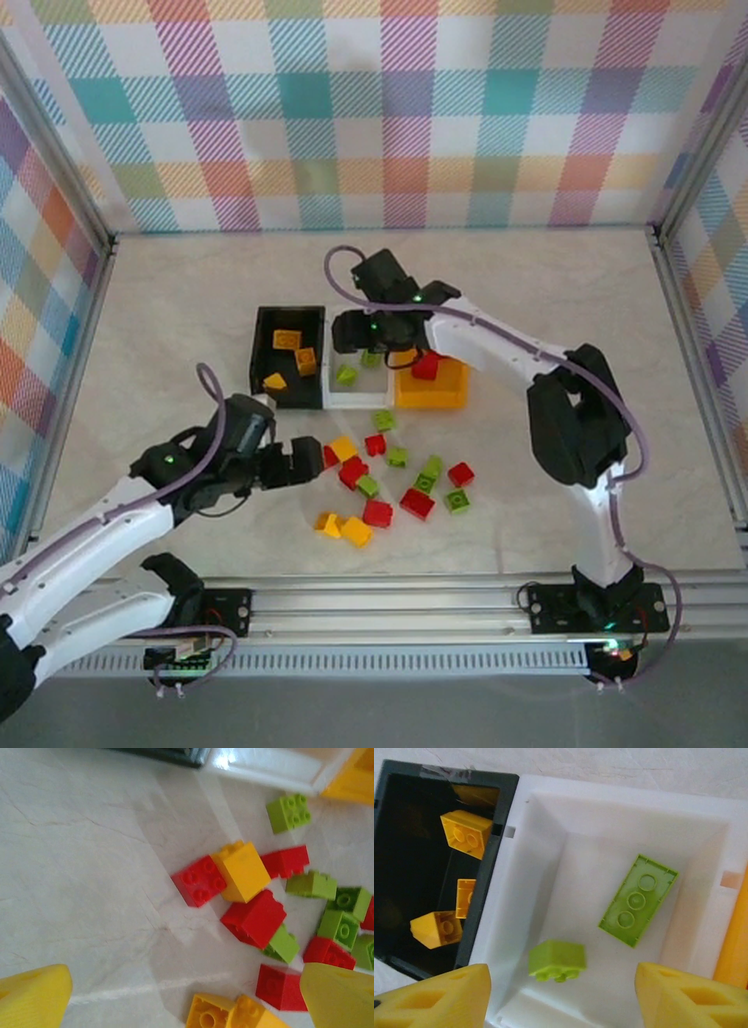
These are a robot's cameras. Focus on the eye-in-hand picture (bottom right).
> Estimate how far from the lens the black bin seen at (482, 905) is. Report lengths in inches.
5.4 inches
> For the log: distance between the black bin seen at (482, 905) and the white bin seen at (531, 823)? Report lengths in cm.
5.9 centimeters
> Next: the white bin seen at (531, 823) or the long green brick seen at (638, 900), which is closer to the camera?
the white bin
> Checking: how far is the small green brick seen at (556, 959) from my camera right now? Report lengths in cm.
16.7 centimeters
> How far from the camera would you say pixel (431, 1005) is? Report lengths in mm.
72 millimeters
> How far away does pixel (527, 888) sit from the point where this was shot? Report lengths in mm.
160 millimeters
